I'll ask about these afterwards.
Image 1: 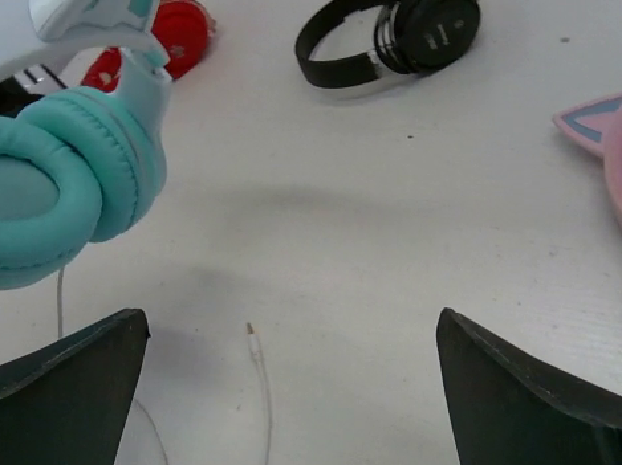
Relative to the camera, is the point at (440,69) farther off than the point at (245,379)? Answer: yes
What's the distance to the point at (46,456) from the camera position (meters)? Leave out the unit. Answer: 0.093
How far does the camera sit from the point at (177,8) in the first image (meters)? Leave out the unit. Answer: 0.588
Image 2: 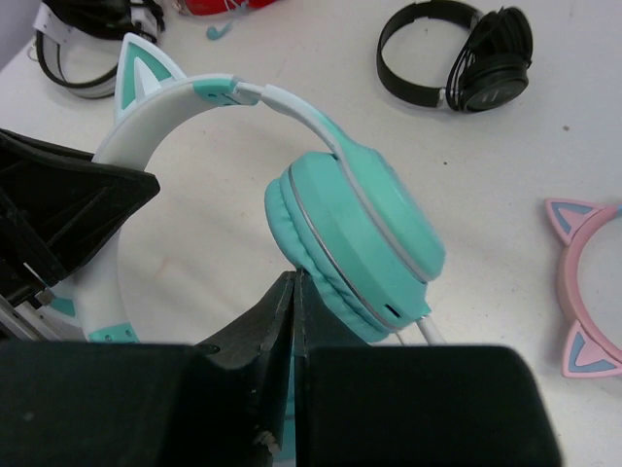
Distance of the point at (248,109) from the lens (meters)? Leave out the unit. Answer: 0.479
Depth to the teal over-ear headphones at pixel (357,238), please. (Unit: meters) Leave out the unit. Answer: 0.145
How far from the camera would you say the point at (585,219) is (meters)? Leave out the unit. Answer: 0.366
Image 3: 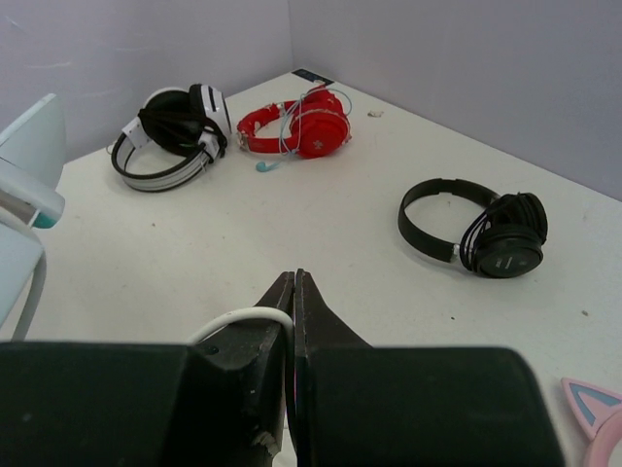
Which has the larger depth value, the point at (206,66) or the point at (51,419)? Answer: point at (206,66)
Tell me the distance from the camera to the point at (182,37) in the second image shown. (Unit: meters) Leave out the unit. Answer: 0.528
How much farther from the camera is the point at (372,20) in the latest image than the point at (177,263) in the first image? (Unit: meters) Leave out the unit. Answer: 0.223
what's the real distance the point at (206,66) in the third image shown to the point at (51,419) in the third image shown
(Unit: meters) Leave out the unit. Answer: 0.820
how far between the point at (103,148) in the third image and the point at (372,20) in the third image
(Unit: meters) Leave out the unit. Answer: 0.524
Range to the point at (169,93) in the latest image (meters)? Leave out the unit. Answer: 0.591
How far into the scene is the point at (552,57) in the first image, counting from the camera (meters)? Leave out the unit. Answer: 0.405
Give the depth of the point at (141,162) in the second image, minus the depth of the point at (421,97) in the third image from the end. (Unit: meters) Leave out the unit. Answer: -0.212
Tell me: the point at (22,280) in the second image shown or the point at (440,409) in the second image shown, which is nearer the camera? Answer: point at (440,409) in the second image shown
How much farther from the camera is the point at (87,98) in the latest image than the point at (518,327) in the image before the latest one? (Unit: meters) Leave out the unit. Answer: 0.265
